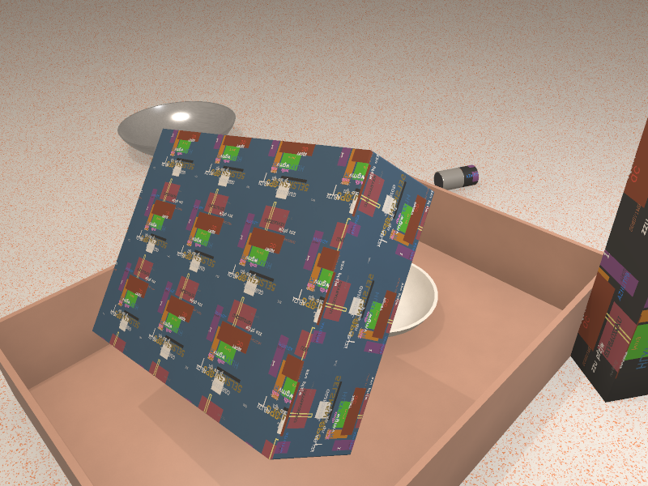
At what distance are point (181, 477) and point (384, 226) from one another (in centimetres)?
23.6

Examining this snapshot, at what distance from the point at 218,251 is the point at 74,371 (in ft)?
0.772

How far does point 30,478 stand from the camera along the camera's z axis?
382mm

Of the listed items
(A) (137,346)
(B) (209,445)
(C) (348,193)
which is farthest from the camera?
(B) (209,445)

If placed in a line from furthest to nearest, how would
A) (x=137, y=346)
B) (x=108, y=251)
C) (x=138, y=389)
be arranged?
(x=108, y=251), (x=138, y=389), (x=137, y=346)

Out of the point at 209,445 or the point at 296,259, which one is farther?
the point at 209,445

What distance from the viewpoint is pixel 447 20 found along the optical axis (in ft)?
4.682

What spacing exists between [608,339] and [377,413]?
0.593 ft

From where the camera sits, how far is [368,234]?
0.265m

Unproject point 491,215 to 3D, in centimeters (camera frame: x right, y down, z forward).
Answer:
(15.8, -2.6, 51.4)

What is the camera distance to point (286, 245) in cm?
27.5

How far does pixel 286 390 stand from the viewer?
0.823 feet

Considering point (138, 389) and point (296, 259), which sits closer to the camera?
point (296, 259)

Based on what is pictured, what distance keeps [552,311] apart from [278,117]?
1.876ft

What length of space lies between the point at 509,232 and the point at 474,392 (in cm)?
16.0

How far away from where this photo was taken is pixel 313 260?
0.854 ft

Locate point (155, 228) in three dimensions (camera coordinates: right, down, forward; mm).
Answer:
(-111, -10, 358)

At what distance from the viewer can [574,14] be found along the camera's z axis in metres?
1.435

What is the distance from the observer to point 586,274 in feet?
1.533

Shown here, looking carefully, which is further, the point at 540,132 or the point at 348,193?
the point at 540,132

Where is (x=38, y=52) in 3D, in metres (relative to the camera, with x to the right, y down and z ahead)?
(-0.681, -0.455, 1.297)

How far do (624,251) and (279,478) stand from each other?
28.4cm

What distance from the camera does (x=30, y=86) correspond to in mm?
1090
